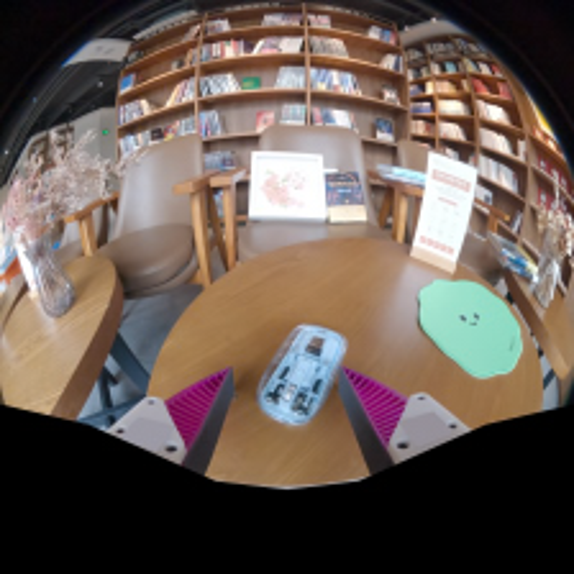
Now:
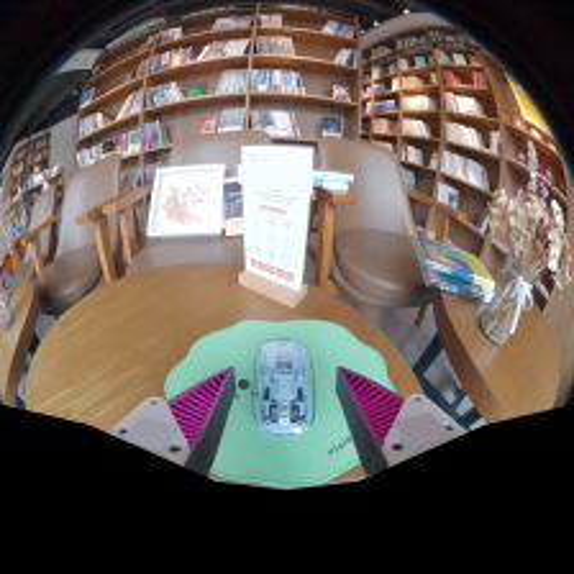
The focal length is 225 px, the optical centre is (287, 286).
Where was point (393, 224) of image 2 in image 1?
hidden
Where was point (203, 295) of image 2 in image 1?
[391, 262]
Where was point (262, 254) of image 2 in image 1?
[432, 233]
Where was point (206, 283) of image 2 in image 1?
[383, 253]
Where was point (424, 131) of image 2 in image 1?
[459, 135]
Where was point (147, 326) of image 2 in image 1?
[364, 284]
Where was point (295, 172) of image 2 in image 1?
[466, 182]
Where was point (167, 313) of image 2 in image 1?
[374, 274]
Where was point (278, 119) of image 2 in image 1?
[337, 117]
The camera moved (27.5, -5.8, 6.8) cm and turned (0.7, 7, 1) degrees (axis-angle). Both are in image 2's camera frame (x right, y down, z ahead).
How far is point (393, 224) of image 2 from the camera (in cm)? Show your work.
In image 1: hidden, so can't triangulate
Depth ≈ 95.1 cm
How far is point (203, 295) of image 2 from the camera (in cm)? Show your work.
In image 1: (391, 262)
Lens distortion: too large to triangulate
Depth ≈ 33.8 cm
